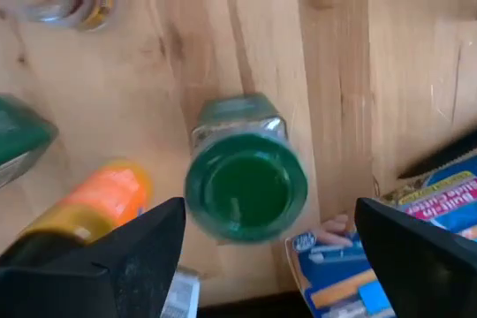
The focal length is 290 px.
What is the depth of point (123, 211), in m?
0.163
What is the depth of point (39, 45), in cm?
17.7
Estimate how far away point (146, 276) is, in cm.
7.5
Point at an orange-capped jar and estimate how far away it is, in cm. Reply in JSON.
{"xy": [98, 202], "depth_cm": 15.5}
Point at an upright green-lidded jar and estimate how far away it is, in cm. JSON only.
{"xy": [246, 184], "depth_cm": 10.7}
